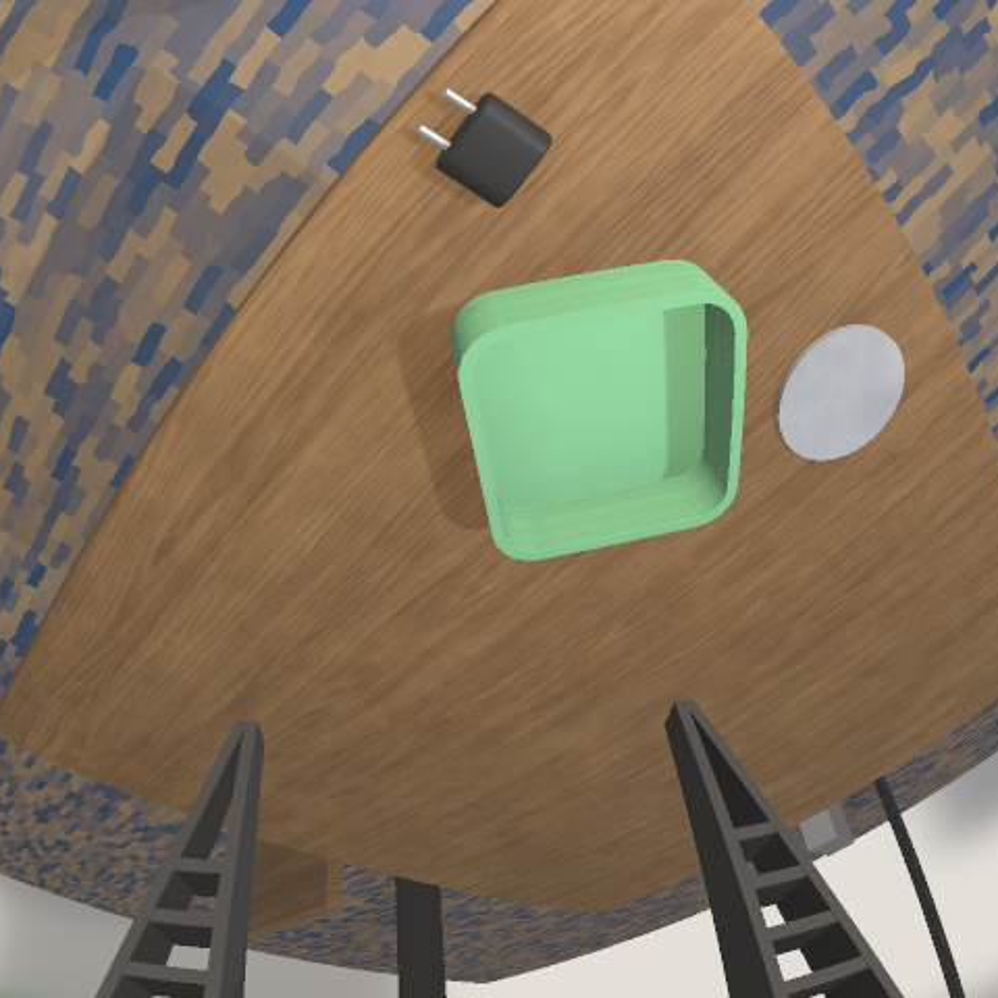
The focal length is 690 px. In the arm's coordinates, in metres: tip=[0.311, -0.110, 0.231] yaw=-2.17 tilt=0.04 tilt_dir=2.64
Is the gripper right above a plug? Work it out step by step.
Plug: pixel (489, 148)
Where the gripper would land: (413, 227)
Error right in the picture ≈ 0.030 m
Error up in the picture ≈ 0.041 m
Picture right, in the arm's axes = (cos(yaw), sin(yaw)) = (cos(-2.17), sin(-2.17)) = (-0.564, -0.826)
Picture up, in the arm's axes = (-sin(yaw), cos(yaw)) = (0.826, -0.564)
Move = error right × picture right + error up × picture up = 0.030 × (-0.564, -0.826) + 0.041 × (0.826, -0.564) = (0.017, -0.048) m
New position = tip + move = (0.311, -0.110) + (0.017, -0.048) = (0.328, -0.158) m
Length of the move = √(0.017² + (-0.048)²) = 0.051 m
Lined up (within 0.02 m)? 0.051 ≥ 0.02, so no
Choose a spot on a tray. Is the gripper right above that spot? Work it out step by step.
Tray: pixel (603, 406)
Where the gripper would land: (413, 227)
Error right in the picture ≈ 0.101 m
Error up in the picture ≈ -0.096 m
Picture right, in the arm's axes = (cos(yaw), sin(yaw)) = (cos(-2.17), sin(-2.17)) = (-0.564, -0.826)
Picture up, in the arm's axes = (-sin(yaw), cos(yaw)) = (0.826, -0.564)
Move = error right × picture right + error up × picture up = 0.101 × (-0.564, -0.826) + (-0.096) × (0.826, -0.564) = (-0.136, -0.029) m
New position = tip + move = (0.311, -0.110) + (-0.136, -0.029) = (0.175, -0.139) m
Length of the move = √((-0.136)² + (-0.029)²) = 0.139 m
Lined up (within 0.02 m)? 0.139 ≥ 0.02, so no
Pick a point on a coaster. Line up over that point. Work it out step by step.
Coaster: pixel (841, 391)
Where the gripper would land: (413, 227)
Error right in the picture ≈ 0.251 m
Error up in the picture ≈ -0.083 m
Picture right, in the arm's axes = (cos(yaw), sin(yaw)) = (cos(-2.17), sin(-2.17)) = (-0.564, -0.826)
Picture up, in the arm's axes = (-sin(yaw), cos(yaw)) = (0.826, -0.564)
Move = error right × picture right + error up × picture up = 0.251 × (-0.564, -0.826) + (-0.083) × (0.826, -0.564) = (-0.210, -0.161) m
New position = tip + move = (0.311, -0.110) + (-0.210, -0.161) = (0.101, -0.271) m
Length of the move = √((-0.210)² + (-0.161)²) = 0.265 m
Already lined up (within 0.02 m)? 0.265 ≥ 0.02, so no
